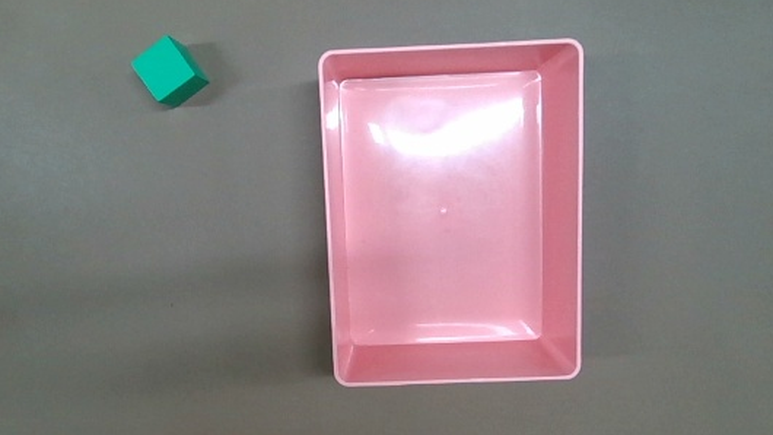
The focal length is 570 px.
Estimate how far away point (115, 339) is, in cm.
66.7
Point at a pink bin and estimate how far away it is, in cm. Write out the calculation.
Location: (559, 213)
Edge pixels: (449, 45), (461, 382)
Span in the image = √((461 - 449)² + (382 - 45)²) = 337 px
True span ≈ 32.6 cm
Depth = focal length · true span / span in the image = 570 · 32.6 / 337 = 55.1 cm
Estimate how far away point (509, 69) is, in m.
0.590
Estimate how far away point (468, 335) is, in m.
0.649
